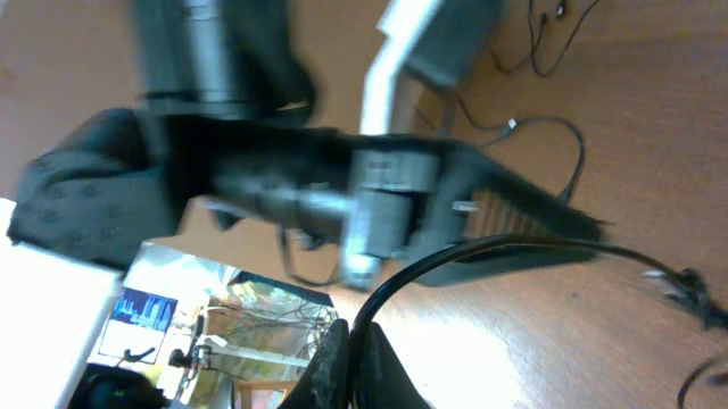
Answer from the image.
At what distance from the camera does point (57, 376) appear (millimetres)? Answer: Depth: 216 millimetres.
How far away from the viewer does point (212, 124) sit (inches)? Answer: Point (212, 124) sits about 7.5 inches away.
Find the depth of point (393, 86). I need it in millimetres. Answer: About 156 millimetres from the camera.
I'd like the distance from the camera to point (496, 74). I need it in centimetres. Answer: Close to 66.7 centimetres.
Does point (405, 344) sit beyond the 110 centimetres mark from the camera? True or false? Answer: False
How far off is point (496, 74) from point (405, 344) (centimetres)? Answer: ~50.6 centimetres
